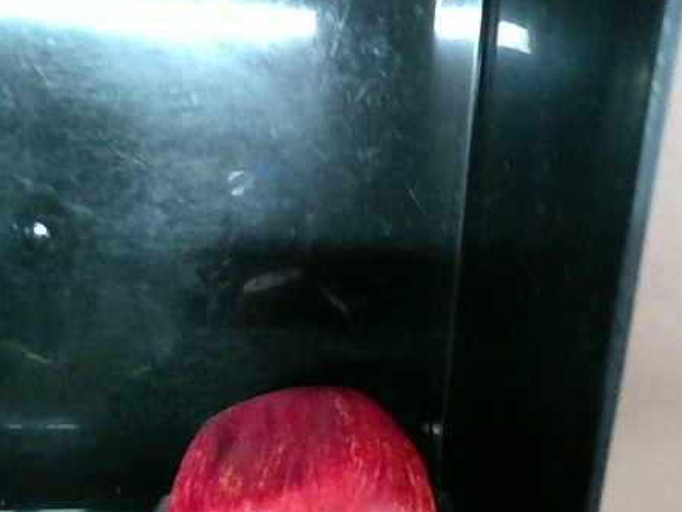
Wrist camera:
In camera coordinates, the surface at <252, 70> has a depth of 20.6 cm.
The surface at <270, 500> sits 11.5 cm from the camera.
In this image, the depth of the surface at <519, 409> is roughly 17.2 cm.
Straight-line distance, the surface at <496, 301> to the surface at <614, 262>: 6.6 cm.
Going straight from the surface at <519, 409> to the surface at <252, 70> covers 13.9 cm.
